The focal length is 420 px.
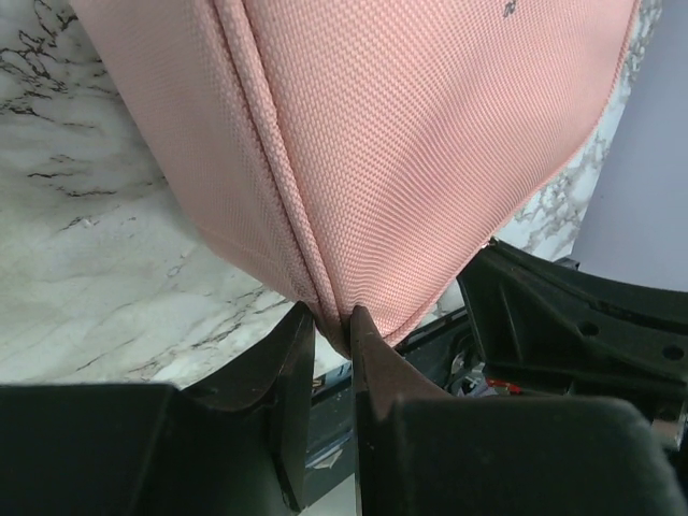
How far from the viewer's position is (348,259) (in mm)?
122

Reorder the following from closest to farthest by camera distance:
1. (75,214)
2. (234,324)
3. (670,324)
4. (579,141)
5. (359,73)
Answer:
(359,73)
(75,214)
(670,324)
(579,141)
(234,324)

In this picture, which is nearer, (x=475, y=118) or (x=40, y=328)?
(x=475, y=118)

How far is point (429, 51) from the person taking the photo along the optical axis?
0.380 ft

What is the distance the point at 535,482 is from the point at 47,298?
194mm

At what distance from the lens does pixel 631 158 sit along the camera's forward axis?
660mm

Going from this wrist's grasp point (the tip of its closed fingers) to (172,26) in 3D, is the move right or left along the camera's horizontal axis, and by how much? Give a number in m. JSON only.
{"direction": "left", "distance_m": 0.032}

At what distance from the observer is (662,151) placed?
632 millimetres

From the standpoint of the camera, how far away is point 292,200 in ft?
0.33

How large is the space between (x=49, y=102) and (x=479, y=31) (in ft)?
0.48

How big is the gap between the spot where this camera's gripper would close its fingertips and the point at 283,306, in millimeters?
125

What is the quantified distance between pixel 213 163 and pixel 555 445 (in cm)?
10.8

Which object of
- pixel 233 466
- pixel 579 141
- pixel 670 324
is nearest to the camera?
pixel 233 466

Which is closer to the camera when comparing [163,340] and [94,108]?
[94,108]

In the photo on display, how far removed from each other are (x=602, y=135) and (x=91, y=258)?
0.67 m

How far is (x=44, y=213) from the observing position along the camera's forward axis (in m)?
0.16

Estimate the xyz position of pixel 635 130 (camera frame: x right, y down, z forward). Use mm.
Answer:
(449, -206, 647)

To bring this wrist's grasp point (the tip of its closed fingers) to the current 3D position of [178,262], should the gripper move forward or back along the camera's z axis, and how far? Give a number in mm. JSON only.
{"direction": "forward", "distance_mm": 56}

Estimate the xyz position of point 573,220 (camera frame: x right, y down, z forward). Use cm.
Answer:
(36.2, -6.7, 66.8)

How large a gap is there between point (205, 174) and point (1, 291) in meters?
0.10

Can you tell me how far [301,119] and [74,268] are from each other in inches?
5.25

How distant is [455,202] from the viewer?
151 millimetres

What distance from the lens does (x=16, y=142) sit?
0.471 feet

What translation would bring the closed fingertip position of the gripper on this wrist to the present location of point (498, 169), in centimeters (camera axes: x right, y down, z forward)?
(6.5, -5.5, 1.5)

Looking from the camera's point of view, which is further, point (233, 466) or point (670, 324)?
point (670, 324)

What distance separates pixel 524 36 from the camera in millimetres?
146

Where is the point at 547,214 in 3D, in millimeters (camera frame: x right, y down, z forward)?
(271, -66, 564)
